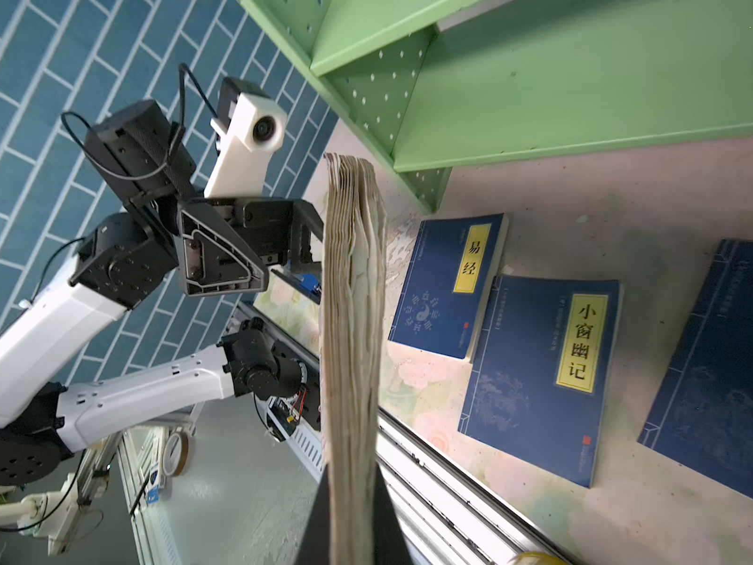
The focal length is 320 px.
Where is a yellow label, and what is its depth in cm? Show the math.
Position in the image: (583, 332)
Edge pixels: (574, 388), (590, 294)
Size in the image = √((590 − 574)² + (388 − 294)²) = 95 px
True size ≈ 9.2 cm
Distance = focal length × true size ÷ size in the image = 320 × 9.2 ÷ 95 = 31.0 cm
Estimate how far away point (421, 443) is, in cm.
40.6
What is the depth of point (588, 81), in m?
0.29
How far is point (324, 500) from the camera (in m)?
0.07
